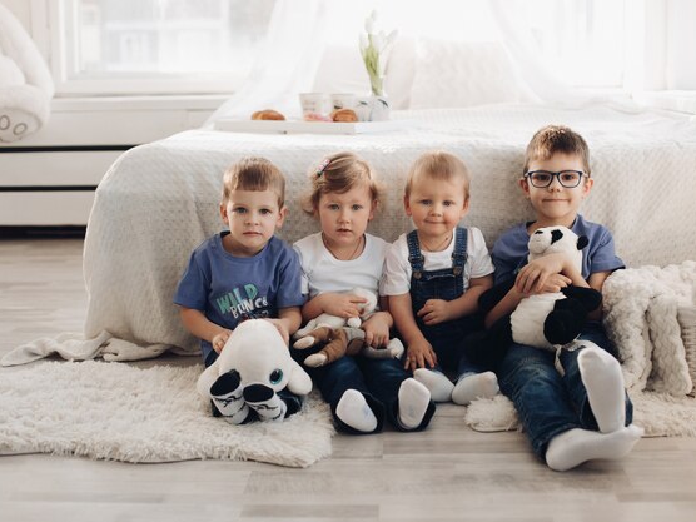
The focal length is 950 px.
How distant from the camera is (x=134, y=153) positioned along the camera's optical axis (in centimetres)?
254

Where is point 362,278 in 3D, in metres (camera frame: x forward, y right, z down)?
(2.37, 0.04, 0.04)

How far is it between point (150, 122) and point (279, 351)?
9.13 feet

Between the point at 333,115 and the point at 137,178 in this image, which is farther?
the point at 333,115

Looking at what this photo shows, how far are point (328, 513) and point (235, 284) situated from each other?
830mm

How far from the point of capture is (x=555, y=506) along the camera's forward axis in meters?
1.61

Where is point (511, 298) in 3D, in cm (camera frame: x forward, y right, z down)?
(226, 39, 9)

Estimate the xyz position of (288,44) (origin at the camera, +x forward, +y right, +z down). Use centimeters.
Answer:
(387, -24, -88)

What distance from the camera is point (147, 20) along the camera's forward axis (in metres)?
4.87

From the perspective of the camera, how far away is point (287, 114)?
3759mm

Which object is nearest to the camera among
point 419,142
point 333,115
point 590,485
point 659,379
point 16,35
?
point 590,485

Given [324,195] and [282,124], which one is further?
[282,124]

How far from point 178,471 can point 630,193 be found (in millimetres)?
1394

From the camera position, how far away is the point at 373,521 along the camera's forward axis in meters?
1.56

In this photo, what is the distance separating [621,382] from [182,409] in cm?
93

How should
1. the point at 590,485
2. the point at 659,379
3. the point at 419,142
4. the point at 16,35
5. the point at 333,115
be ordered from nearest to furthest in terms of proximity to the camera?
the point at 590,485
the point at 659,379
the point at 419,142
the point at 333,115
the point at 16,35

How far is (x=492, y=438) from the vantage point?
6.34 feet

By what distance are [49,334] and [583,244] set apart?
1.53 metres

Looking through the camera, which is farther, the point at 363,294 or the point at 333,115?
the point at 333,115

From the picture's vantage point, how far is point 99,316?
2.55 m

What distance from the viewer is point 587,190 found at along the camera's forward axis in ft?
7.90

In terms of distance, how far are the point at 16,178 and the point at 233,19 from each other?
1.33 meters

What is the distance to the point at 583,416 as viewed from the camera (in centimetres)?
179
